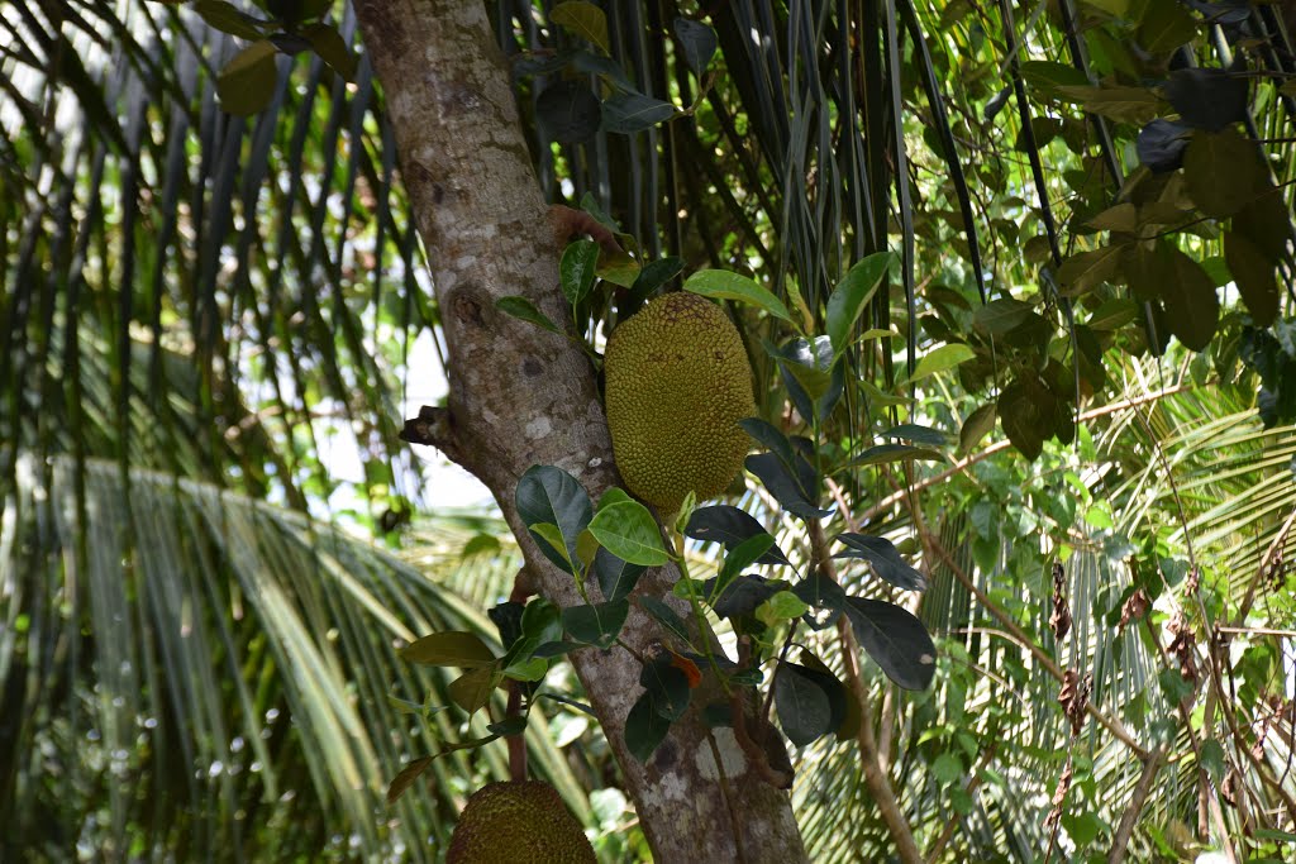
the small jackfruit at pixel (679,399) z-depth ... 7.9 ft.
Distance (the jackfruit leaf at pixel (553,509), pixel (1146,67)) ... 3.5 ft.
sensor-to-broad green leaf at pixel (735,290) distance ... 7.7 ft.
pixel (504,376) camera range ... 8.1 ft.
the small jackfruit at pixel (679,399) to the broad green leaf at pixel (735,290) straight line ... 0.5 ft.
